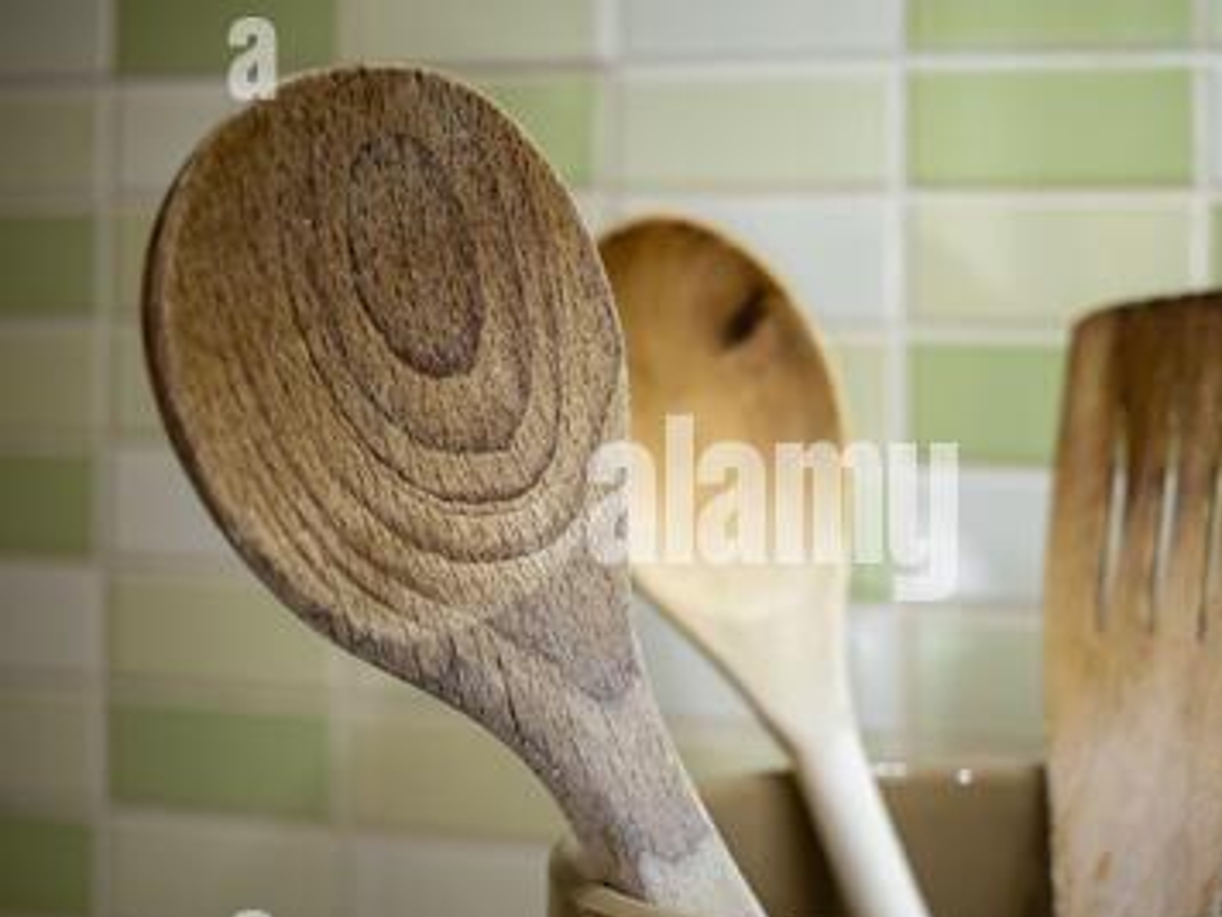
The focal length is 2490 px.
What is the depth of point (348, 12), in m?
0.54
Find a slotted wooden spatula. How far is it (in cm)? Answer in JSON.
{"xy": [1185, 585], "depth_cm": 44.9}
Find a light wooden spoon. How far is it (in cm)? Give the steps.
Pixel: (427, 434)
Opposite edges: (262, 104), (674, 908)
Size in pixels = √((674 - 262)² + (908 - 104)²) = 903 px
True size ≈ 13.2 cm
Distance = focal length · true size / size in pixels = 2490 · 13.2 / 903 = 36.4 cm
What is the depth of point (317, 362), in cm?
35.7
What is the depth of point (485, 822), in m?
0.54
